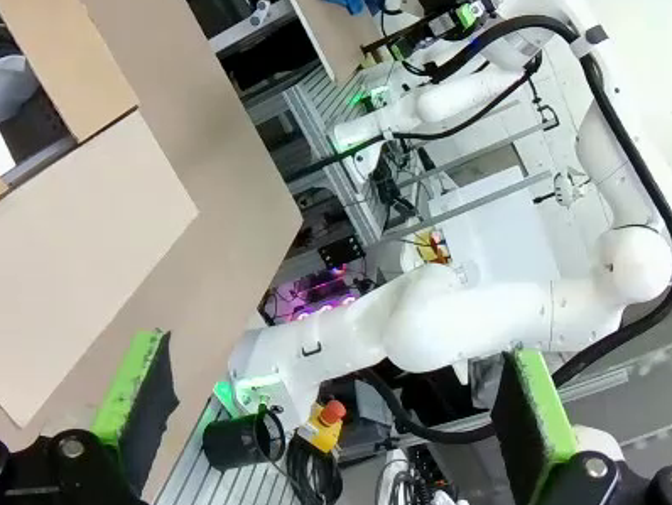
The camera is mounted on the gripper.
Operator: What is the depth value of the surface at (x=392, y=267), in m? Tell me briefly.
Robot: Maybe 2.10 meters.
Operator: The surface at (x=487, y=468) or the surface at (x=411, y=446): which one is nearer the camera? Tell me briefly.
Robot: The surface at (x=411, y=446) is the nearer one.
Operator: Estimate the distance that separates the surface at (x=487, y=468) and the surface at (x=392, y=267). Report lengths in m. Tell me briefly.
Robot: About 1.57 meters apart.
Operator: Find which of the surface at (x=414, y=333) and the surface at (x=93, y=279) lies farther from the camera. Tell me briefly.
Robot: The surface at (x=414, y=333), it's more distant.
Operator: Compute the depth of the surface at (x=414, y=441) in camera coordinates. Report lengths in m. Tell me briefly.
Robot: 1.23 meters, roughly.
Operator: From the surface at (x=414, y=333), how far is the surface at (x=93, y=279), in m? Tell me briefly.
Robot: About 0.49 meters, straight-line.
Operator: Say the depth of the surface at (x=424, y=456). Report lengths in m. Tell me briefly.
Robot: Maybe 1.31 meters.
